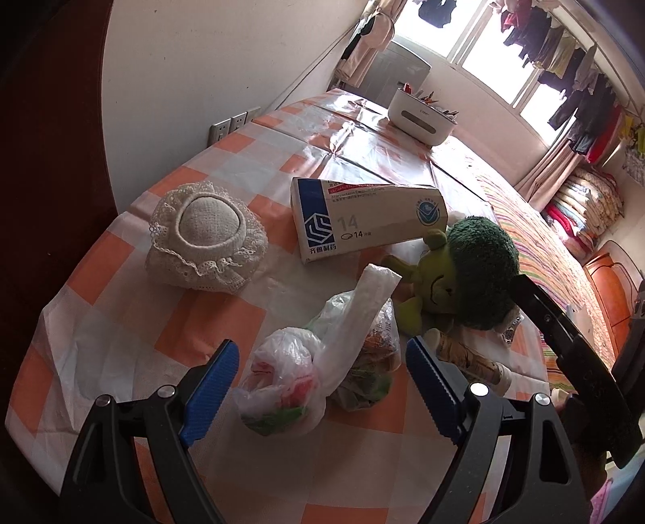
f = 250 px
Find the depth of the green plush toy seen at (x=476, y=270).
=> 0.154 metres
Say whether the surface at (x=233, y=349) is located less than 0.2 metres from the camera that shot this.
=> Yes
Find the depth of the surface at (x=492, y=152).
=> 1.982 metres
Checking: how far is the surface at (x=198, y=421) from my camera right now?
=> 0.065 metres
